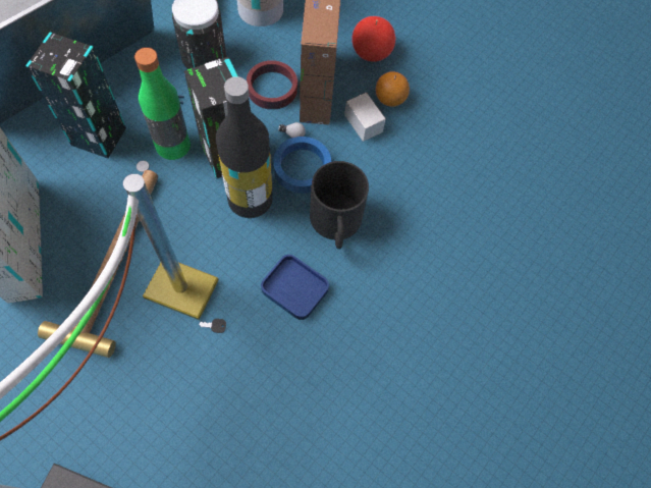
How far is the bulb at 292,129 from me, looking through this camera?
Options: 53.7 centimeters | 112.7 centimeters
112.7 centimeters
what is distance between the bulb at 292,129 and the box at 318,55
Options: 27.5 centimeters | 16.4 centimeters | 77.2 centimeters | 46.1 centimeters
16.4 centimeters
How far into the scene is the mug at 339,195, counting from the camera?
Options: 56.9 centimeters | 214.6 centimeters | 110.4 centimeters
110.4 centimeters
